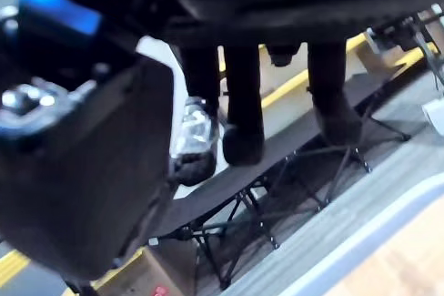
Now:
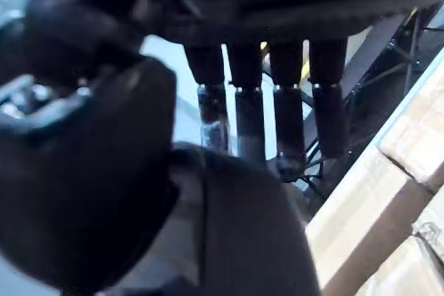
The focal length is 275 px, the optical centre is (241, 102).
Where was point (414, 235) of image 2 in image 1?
out of view
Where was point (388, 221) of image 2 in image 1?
out of view
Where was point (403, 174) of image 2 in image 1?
out of view
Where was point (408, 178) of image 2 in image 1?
out of view
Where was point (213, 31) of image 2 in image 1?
on the gripper
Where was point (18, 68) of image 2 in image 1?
moved
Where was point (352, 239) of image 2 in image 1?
out of view
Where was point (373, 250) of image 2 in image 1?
out of view
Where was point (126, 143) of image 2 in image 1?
on the gripper
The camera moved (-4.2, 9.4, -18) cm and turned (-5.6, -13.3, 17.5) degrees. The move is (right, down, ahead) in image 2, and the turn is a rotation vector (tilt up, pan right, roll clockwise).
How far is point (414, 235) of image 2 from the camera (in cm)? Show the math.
In image 1: out of view, so can't triangulate
Estimated depth ≈ 25.8 cm
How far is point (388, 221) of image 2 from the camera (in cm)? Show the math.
In image 1: out of view, so can't triangulate
Estimated depth ≈ 30.1 cm
